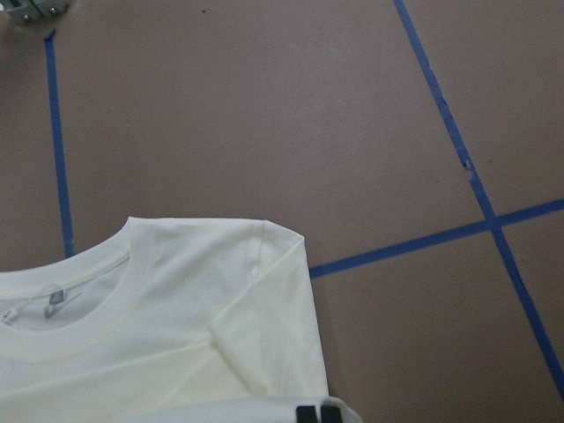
Which of point (376, 335) and point (352, 102) is the camera farther from?
Point (352, 102).
distance camera point (307, 169)
Roughly 40.5 centimetres.
At what distance from the camera does point (308, 197) appear?
Roughly 39.7 centimetres.
How far are point (376, 335) and point (352, 102) from each other?
Roughly 23.1 centimetres.
Estimate the distance that separates point (307, 169) and point (308, 197).
Roughly 3.0 centimetres.
Depth estimate for point (523, 307), please.
Roughly 35.1 centimetres.
